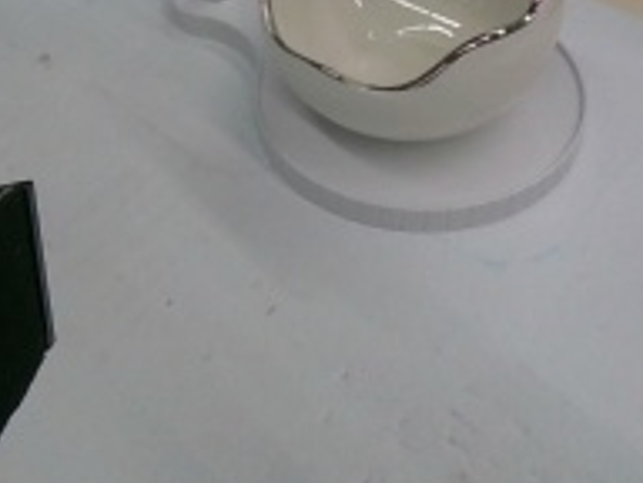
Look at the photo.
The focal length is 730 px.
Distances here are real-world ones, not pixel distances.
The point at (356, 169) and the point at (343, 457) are 12.8 centimeters apart.
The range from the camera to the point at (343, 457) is 26.8 centimeters.
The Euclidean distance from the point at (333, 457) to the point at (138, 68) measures 24.6 centimeters.
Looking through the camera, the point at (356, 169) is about 33.4 centimeters away.
